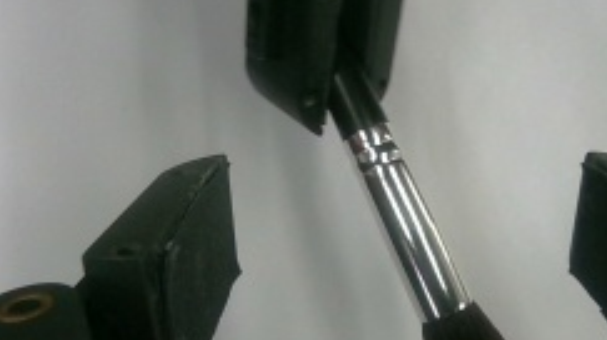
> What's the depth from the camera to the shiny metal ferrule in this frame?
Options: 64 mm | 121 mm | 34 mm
121 mm
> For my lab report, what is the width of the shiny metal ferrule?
10 mm.
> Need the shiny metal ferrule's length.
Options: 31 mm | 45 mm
45 mm
